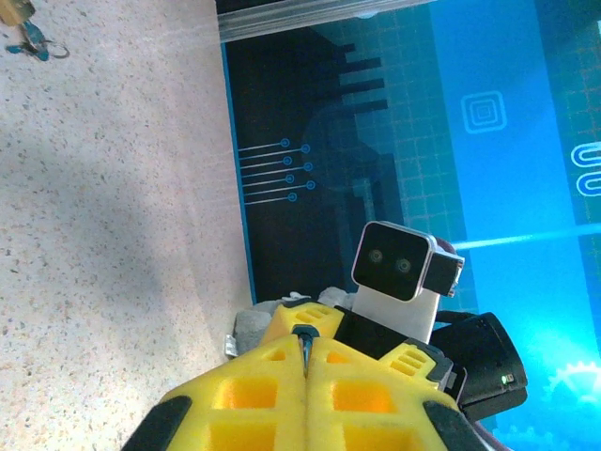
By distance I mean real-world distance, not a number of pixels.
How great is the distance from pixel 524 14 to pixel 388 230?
72.0 centimetres

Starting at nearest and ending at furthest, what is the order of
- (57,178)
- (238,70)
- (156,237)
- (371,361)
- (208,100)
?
1. (371,361)
2. (57,178)
3. (156,237)
4. (208,100)
5. (238,70)

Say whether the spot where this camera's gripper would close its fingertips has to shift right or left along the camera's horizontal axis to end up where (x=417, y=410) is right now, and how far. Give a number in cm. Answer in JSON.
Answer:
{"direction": "right", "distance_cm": 1.8}

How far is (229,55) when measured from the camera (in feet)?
2.475

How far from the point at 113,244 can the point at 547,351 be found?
730mm

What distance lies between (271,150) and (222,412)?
0.696 m

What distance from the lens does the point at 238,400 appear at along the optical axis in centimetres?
7.3

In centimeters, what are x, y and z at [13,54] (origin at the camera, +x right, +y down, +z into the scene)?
(-16.7, -9.9, 21.1)

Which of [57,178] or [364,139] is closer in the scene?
[57,178]

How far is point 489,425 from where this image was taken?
65.8cm

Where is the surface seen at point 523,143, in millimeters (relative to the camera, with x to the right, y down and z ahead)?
(417, -152, 677)

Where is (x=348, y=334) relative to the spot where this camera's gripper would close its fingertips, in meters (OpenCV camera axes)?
(0.028, 0.031, 0.125)

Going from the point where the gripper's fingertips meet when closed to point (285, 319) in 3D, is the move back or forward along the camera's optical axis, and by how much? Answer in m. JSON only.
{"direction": "forward", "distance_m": 0.078}

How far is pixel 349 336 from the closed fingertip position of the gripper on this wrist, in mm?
132

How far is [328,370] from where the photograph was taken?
2.89 inches

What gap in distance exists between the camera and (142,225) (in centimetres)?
32.3

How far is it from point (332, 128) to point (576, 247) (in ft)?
1.631

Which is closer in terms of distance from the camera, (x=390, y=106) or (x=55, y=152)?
(x=55, y=152)

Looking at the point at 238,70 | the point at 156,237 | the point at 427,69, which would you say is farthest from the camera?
the point at 238,70

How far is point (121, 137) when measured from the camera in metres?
0.309

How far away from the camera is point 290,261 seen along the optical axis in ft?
2.343

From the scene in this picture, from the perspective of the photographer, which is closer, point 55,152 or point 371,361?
point 371,361

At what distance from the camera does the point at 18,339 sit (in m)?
0.187

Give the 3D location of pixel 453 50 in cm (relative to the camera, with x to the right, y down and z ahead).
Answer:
(29.5, -33.7, 70.0)

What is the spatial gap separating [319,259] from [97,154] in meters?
0.490

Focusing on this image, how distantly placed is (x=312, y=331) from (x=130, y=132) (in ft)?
0.945

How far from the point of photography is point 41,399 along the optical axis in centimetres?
19.6
